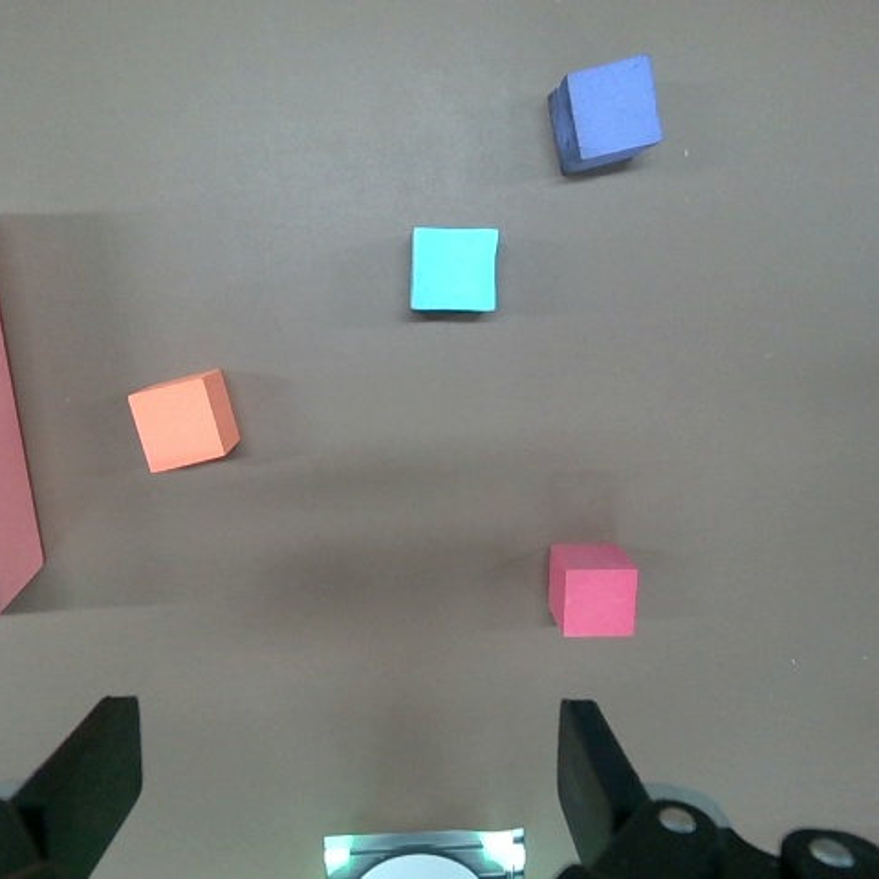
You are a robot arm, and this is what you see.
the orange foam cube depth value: 54 cm.
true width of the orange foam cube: 7 cm.
